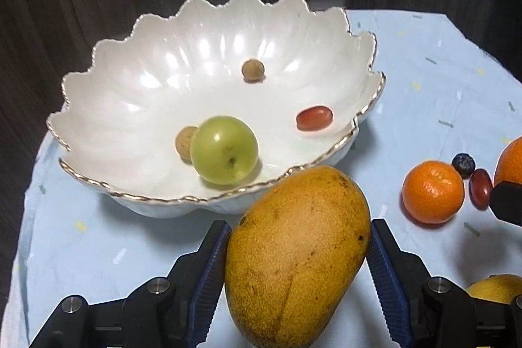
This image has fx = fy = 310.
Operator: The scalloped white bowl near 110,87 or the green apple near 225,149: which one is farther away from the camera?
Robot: the scalloped white bowl
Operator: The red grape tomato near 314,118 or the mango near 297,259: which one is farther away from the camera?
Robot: the red grape tomato
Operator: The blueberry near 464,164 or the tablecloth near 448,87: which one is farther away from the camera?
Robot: the tablecloth
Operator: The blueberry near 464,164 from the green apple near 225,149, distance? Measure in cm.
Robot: about 18.4 cm
